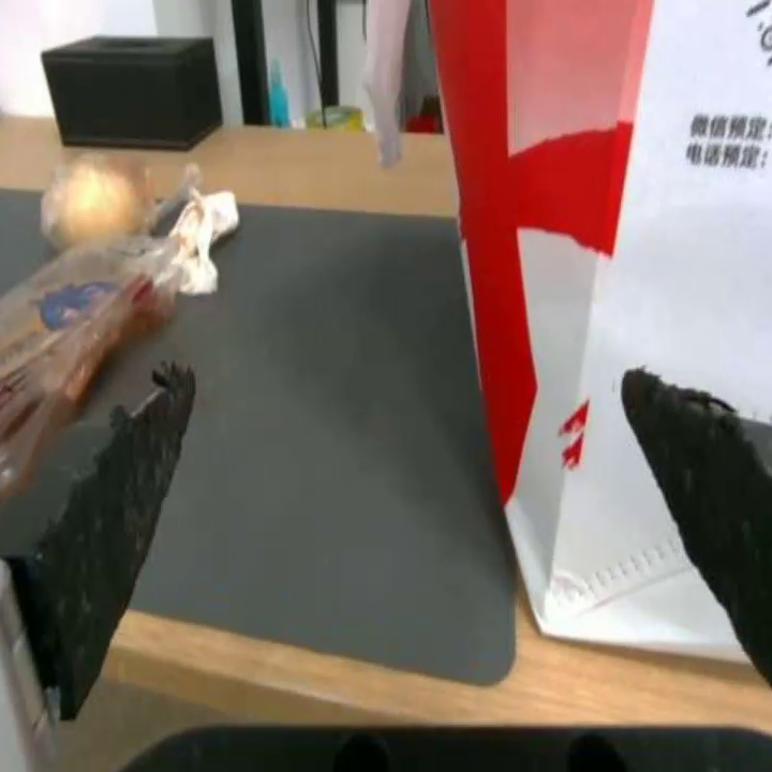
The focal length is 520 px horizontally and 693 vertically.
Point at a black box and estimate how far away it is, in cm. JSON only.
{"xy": [125, 92], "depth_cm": 70.2}
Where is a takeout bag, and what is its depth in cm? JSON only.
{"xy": [668, 159], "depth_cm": 16.0}
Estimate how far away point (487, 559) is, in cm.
25.6
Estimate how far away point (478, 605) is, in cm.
24.0
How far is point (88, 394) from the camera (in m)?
0.350
